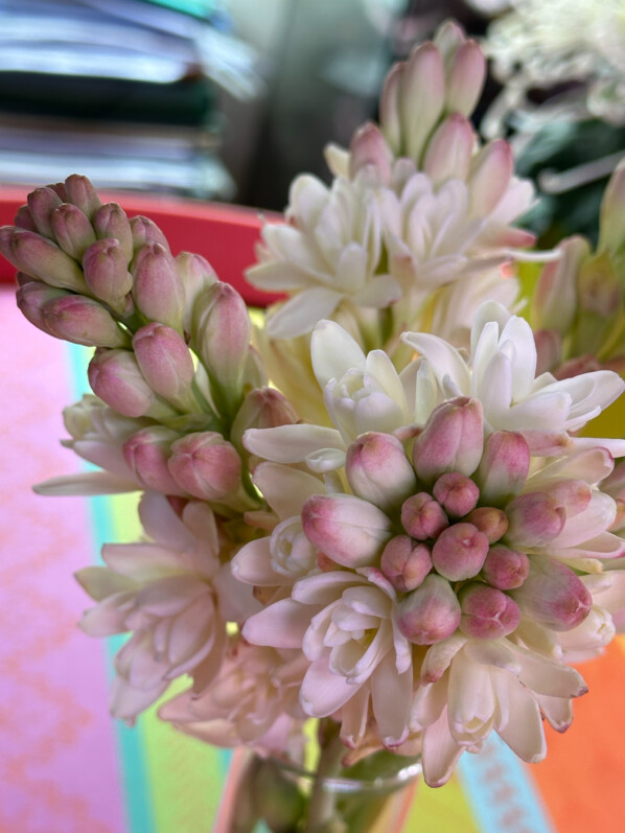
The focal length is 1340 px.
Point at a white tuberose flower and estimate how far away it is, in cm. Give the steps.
Location: (324, 256)
Opposite edges: (286, 338), (355, 181)
Size in the image = √((355 - 286)² + (338 - 181)²) = 171 px
Actual size ≈ 5.5 cm
Depth = focal length × actual size / size in the image = 1340 × 5.5 / 171 = 43.1 cm
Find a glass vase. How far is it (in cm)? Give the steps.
Location: (316, 796)
Opposite edges: (222, 799), (414, 794)
Size in the image = √((414 - 222)² + (799 - 794)²) = 192 px
Actual size ≈ 6.8 cm
Depth = focal length × actual size / size in the image = 1340 × 6.8 / 192 = 47.5 cm
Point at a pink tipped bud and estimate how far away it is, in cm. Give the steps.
Location: (420, 98)
Opposite edges: (412, 158), (429, 43)
Size in the image = √((429 - 412)² + (158 - 43)²) = 116 px
Actual size ≈ 3.9 cm
Depth = focal length × actual size / size in the image = 1340 × 3.9 / 116 = 45.1 cm
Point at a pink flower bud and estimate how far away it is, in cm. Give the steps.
Location: (223, 334)
Opposite edges: (217, 282), (237, 407)
Size in the image = √((237 - 217)² + (407 - 282)²) = 127 px
Actual size ≈ 3.6 cm
Depth = focal length × actual size / size in the image = 1340 × 3.6 / 127 = 38.0 cm
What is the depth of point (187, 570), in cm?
40.1
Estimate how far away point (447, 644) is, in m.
0.343
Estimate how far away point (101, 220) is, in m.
0.361
